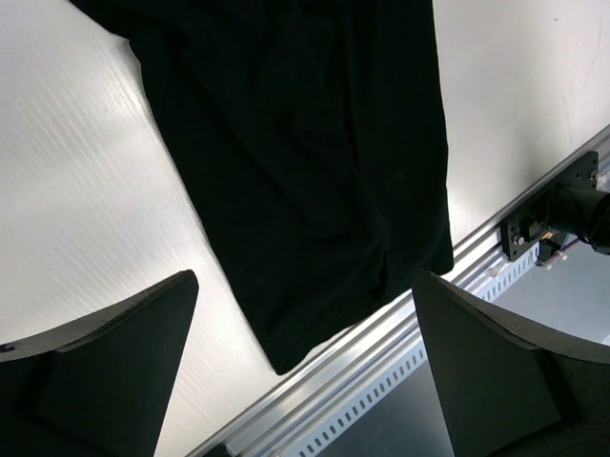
The z-distance from the camera to the black t-shirt at <305, 152> is 29.5 centimetres.
As far as I can tell, the rail at <382, 367> is 44.8 centimetres from the camera.
Measured from the camera, point <172, 330> is 12.4 centimetres away.
As far as I can tell, point <218, 143> is 25.7 centimetres from the camera.
The picture puts point <366, 29> at a depth of 29.2 centimetres.
